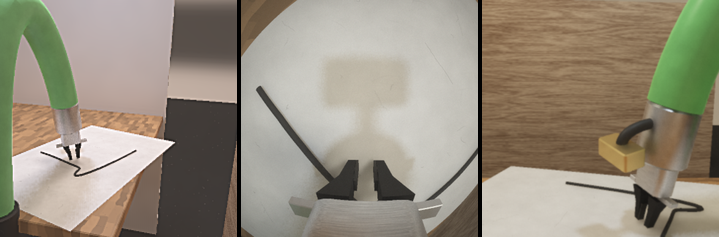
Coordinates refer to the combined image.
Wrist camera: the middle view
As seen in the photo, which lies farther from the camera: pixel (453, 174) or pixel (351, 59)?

pixel (453, 174)

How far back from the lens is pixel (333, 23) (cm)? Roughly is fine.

approximately 9 centimeters

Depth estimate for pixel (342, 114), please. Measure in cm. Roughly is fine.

approximately 10 centimeters

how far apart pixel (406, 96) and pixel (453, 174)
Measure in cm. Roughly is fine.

approximately 12 centimeters

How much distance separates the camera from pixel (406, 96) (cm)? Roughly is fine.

approximately 10 centimeters

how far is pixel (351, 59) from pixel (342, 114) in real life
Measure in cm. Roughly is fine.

approximately 4 centimeters

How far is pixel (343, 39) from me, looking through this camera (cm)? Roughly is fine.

approximately 9 centimeters

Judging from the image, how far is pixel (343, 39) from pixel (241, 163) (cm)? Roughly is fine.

approximately 16 centimeters

